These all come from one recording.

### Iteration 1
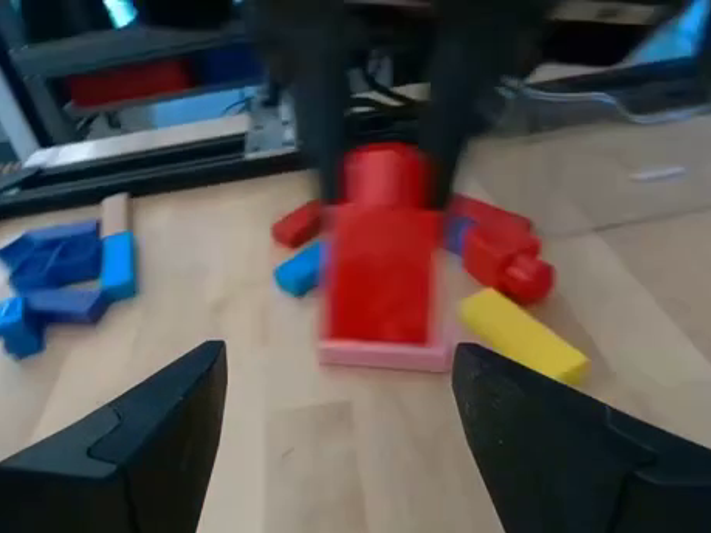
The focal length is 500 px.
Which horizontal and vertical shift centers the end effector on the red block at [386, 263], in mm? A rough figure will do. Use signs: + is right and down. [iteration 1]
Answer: 13, -14

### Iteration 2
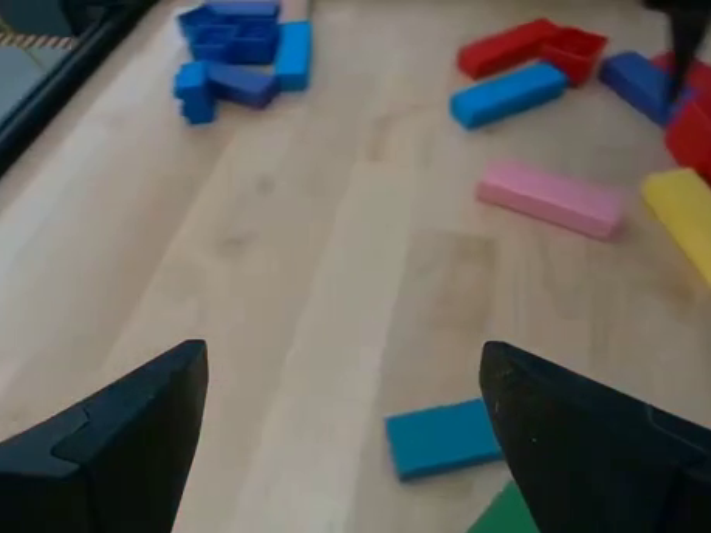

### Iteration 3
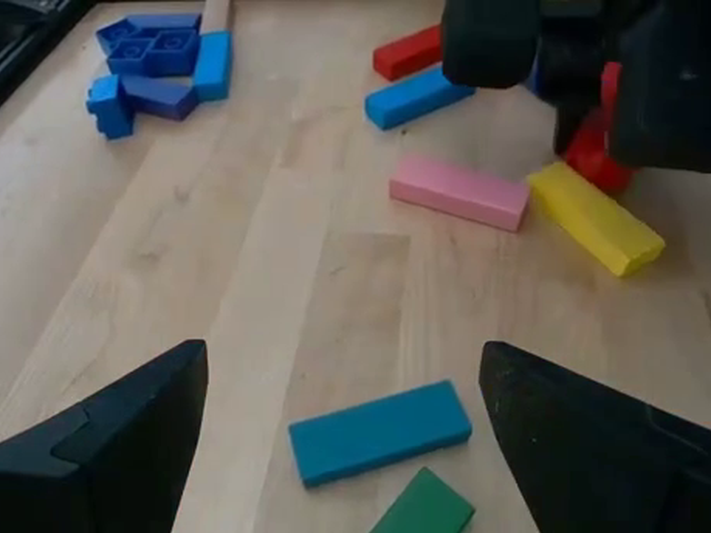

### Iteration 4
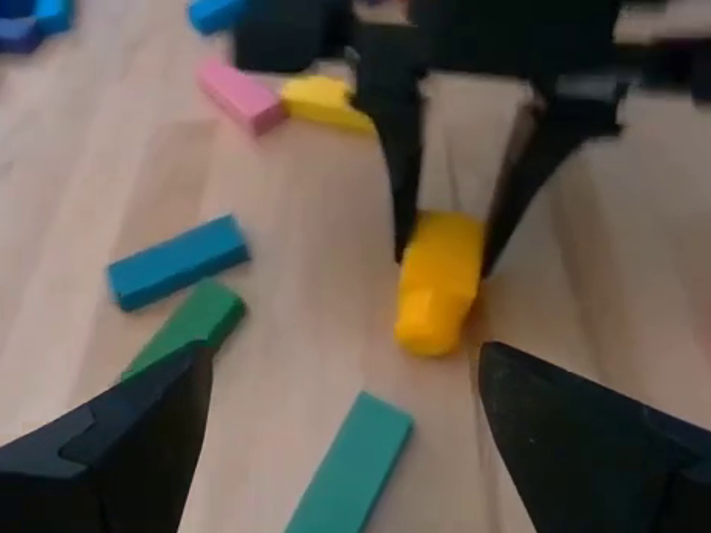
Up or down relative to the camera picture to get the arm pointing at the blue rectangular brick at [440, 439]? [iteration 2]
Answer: down
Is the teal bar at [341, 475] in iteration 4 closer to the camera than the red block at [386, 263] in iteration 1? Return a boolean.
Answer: False
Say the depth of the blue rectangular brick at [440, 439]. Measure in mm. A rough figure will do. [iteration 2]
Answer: 208
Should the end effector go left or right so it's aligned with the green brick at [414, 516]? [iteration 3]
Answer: right
